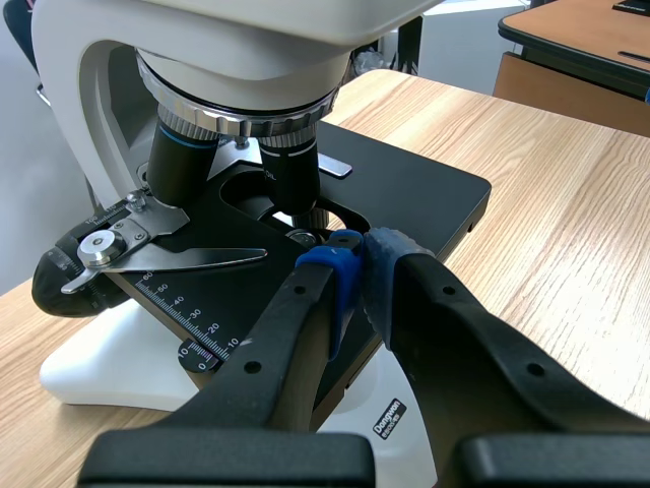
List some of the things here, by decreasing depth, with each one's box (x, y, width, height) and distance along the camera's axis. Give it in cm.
1. brown desk: [494, 0, 156, 136]; 78.2 cm
2. brown desk: [0, 71, 650, 417]; 39.6 cm
3. white microscope: [32, 0, 458, 488]; 14.7 cm

